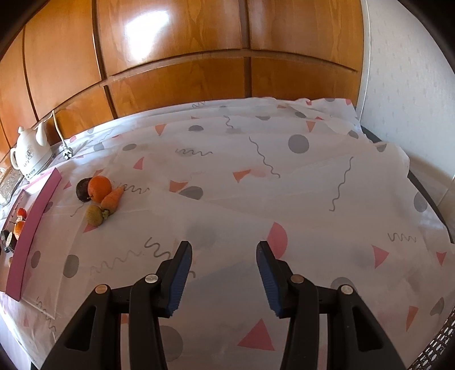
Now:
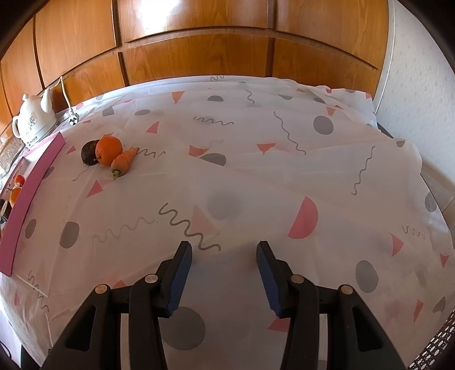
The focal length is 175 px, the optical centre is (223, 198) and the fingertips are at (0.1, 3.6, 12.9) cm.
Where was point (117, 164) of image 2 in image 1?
[106, 204]
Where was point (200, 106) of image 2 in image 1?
[182, 137]
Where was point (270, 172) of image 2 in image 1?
[243, 200]
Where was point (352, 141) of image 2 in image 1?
[329, 156]
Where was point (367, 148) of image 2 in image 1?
[345, 160]
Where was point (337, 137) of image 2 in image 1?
[313, 154]
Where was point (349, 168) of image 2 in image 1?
[326, 184]
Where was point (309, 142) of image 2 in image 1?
[285, 164]
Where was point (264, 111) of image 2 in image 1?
[240, 137]
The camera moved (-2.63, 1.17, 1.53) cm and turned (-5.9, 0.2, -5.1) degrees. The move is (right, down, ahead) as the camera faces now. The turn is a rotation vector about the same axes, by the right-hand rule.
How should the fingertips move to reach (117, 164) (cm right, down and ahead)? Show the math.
Same point in image 1: (106, 204)
Lens distortion: too large to triangulate
Estimated depth ≈ 16.8 cm
Right of the camera ≈ -11.9 cm
Down from the camera ≈ -3.9 cm
Offset = (right, down, depth) - fingertips = (-11.9, -3.9, 16.8) - (0.1, 3.6, 12.9) = (-12.0, -7.5, 3.9) cm
Between the fingers? no
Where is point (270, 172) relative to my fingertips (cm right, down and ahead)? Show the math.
Same point in image 1: (243, 200)
Lens distortion: small
With the camera's turn undone = (243, 200) rotated by (5.9, -0.2, 5.1) degrees = (243, 184)
Parallax in x = 243 - 270 = -27 px
Pixels from centre = 243 - 223 = 20 px
Depth = (focal length × move right - pixels from centre × move ahead) / parallax = (175 × (-2.63) - 20 × 1.53) / (-27) = (-460.25 - 30.6) / (-27) = -490.85 / (-27) = 18.2 cm
Right of the camera ≈ 5.0 cm
Down from the camera ≈ -2.9 cm
Offset = (right, down, depth) - fingertips = (5.0, -2.9, 18.2) - (0.1, 3.6, 12.9) = (4.9, -6.5, 5.3) cm
Between the fingers? no
